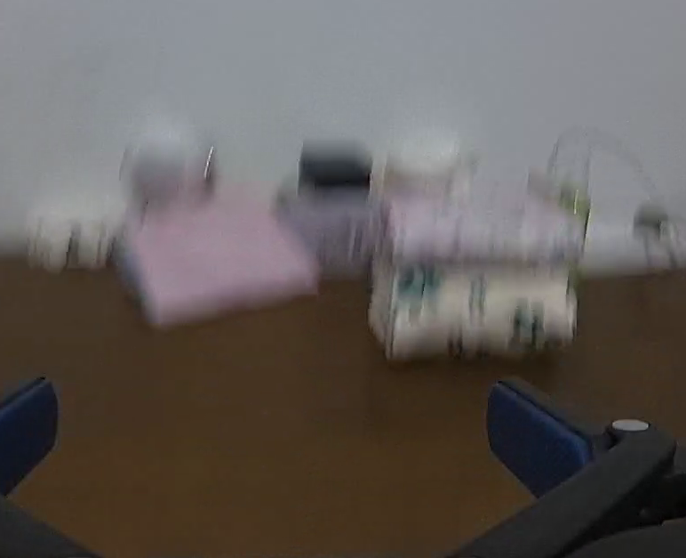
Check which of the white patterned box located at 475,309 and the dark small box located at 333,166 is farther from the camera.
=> dark small box
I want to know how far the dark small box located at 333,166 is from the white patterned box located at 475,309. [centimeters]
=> 22
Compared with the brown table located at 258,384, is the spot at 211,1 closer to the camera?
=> no
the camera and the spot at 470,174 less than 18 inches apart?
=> no
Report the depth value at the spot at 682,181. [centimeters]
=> 71
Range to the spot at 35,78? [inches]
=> 23
